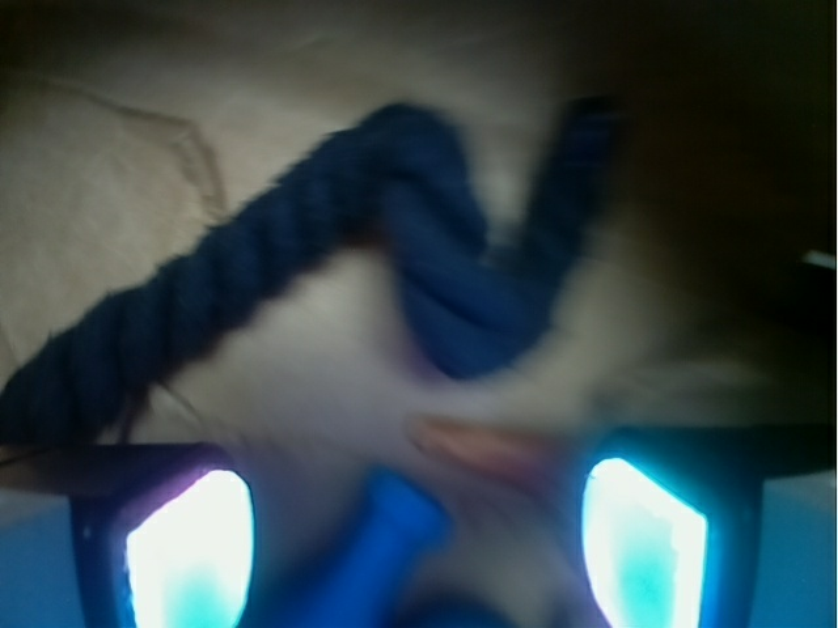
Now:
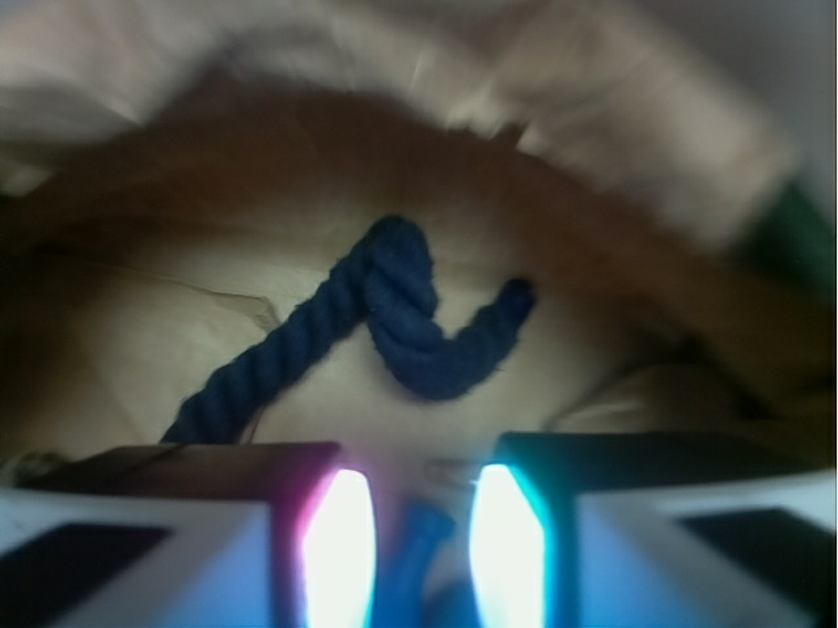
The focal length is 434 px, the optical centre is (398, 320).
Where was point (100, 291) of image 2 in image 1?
out of view
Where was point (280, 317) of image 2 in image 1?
[223, 163]
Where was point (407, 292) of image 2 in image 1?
moved
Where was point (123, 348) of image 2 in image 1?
out of view
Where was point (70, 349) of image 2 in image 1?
out of view
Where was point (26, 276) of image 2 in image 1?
out of view
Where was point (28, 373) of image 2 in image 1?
out of view
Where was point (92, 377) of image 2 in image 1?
out of view
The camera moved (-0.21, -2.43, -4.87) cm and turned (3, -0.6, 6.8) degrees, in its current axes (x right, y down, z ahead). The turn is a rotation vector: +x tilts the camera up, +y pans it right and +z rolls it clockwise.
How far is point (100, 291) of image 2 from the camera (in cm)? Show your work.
In image 1: out of view, so can't triangulate
Depth: about 13.9 cm
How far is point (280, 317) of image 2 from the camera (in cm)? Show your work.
In image 1: (223, 163)
Lens distortion: small
Corrected for the turn = (223, 163) rotated by (-3, 0.6, -6.8) degrees = (215, 210)
Shift in y = 210 - 317 = -107 px
Pixels from centre = 210 - 320 = -110 px
Depth = (focal length * move down - pixels from centre * move ahead) / shift = (434 * (-2.43) - (-110) * (-4.87)) / (-107) = (-1054.62 - 535.7) / (-107) = -1590.32 / (-107) = 14.9 cm
